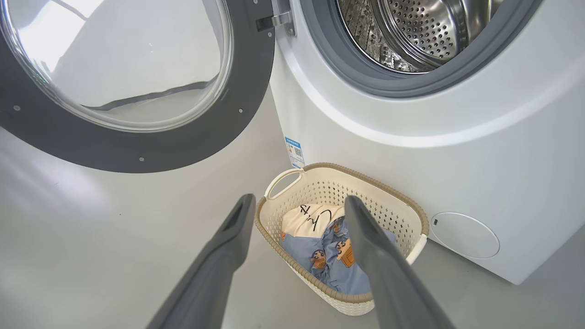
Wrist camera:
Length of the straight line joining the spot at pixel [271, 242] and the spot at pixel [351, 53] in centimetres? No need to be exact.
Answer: Somewhere around 37 centimeters.
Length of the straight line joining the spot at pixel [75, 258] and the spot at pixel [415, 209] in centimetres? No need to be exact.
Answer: Somewhere around 87 centimeters.
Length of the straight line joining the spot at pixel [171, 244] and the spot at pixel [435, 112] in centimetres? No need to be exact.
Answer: Somewhere around 65 centimeters.
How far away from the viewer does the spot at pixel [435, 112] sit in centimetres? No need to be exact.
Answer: About 32 centimeters.
